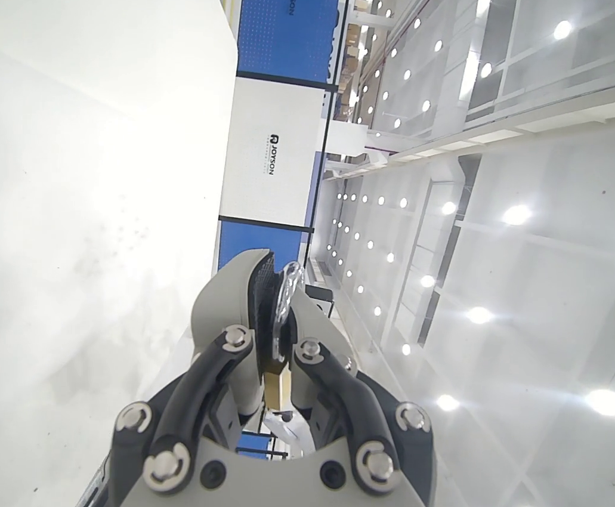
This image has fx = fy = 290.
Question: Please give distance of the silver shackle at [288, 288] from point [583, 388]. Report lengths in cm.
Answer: 408.2 centimeters.

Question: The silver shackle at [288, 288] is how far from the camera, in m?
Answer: 0.121 meters.

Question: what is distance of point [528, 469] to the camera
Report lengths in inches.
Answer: 121.6 inches.

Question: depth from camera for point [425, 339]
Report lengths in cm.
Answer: 500.4 centimeters.

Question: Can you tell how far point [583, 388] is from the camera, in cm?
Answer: 280.2 centimeters.

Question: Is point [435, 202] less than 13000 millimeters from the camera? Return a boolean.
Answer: True

